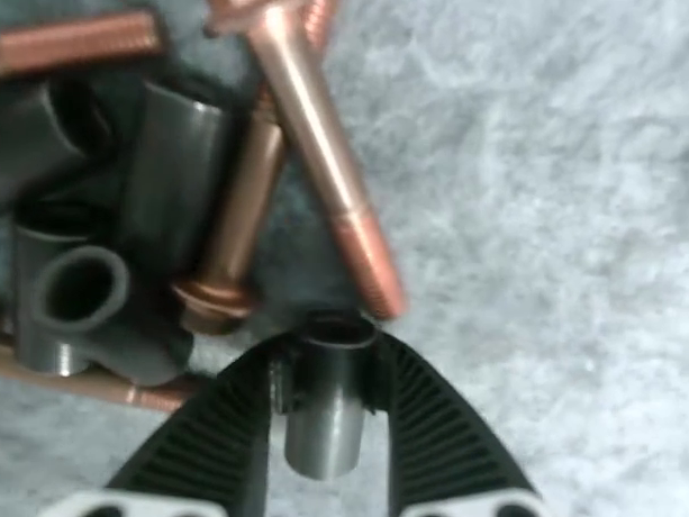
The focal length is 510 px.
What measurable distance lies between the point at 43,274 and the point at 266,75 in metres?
0.052

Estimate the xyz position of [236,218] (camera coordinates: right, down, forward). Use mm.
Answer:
(-21, -8, 98)

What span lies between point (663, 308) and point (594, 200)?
0.032m

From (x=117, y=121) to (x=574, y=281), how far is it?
10.0 cm

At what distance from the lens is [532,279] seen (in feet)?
0.358

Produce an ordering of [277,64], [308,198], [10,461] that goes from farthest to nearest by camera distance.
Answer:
[10,461] → [308,198] → [277,64]

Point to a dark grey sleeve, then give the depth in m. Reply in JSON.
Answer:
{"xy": [324, 404], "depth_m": 0.106}

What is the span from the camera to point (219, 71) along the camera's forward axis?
0.095m

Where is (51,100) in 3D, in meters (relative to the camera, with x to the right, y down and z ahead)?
(-0.049, -0.026, 0.086)

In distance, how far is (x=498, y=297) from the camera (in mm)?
111

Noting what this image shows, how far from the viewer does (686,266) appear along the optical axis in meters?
0.106

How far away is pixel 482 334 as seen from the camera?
0.379 ft

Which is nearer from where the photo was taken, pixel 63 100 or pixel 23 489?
pixel 63 100

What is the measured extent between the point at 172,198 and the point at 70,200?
0.101 ft

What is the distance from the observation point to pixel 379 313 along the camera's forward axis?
110mm

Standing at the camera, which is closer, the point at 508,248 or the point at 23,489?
the point at 508,248

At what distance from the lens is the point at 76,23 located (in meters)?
0.088

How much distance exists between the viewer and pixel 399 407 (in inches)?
3.84
